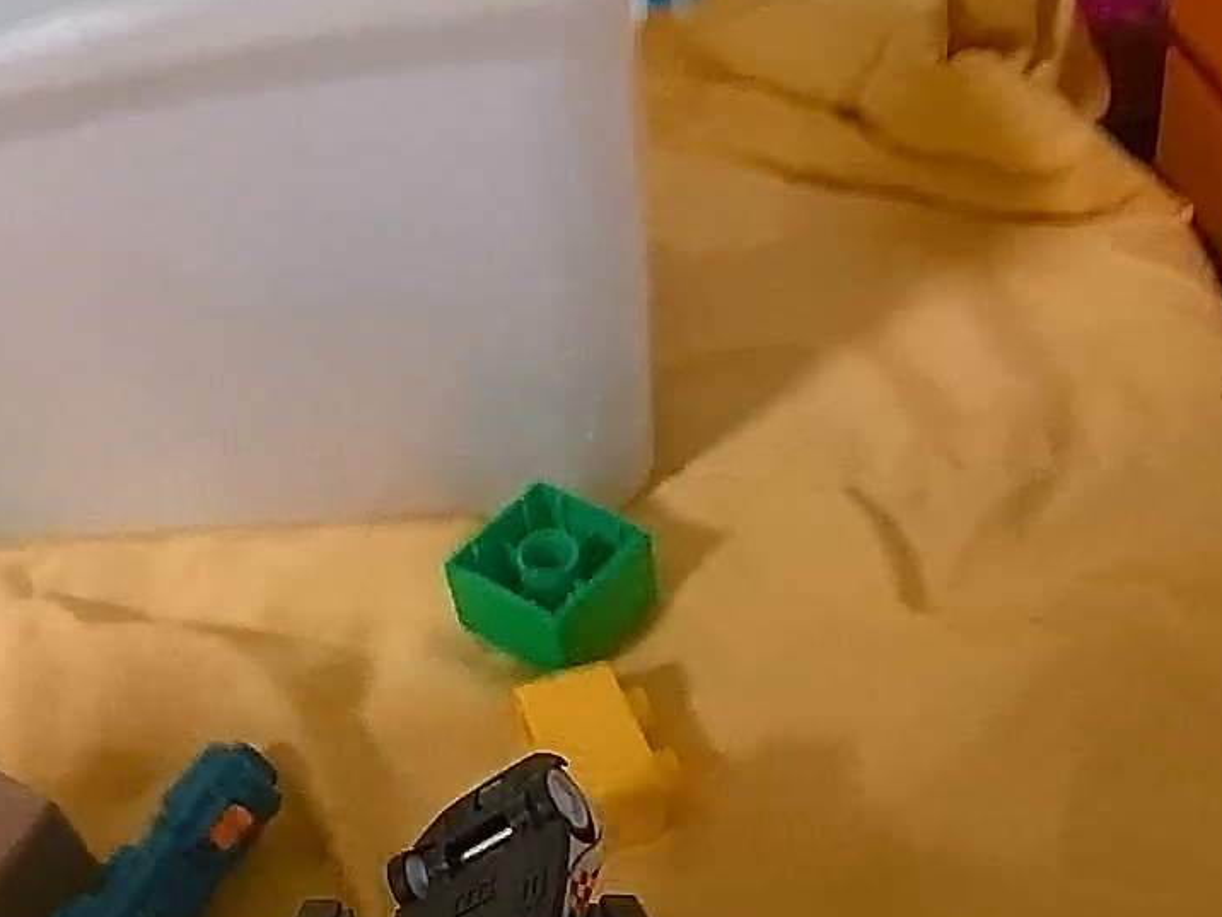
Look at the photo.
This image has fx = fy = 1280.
Which way would a fan aimed from the teal toy at the black toy car push the air, right or left as seen by the camera?
A. left
B. right
=> B.
Does a band rising from the image's bottom edge touch the green block located at (552, 571) before it touches the black toy car?
A. no
B. yes
=> A.
After the wrist spins the camera half a turn around its viewing axis, where would the black toy car be relative to the teal toy: left or right?
A. left
B. right
=> A.
For a product photo, which of the green block located at (552, 571) or the white bin located at (178, 255) would fit in the smaller light tent?
A. the green block
B. the white bin
=> A.
If the camera faces along -z, as in OpenGL, which would have the smaller z coordinate, the green block located at (552, 571) or the black toy car?
A. the black toy car
B. the green block
=> B.
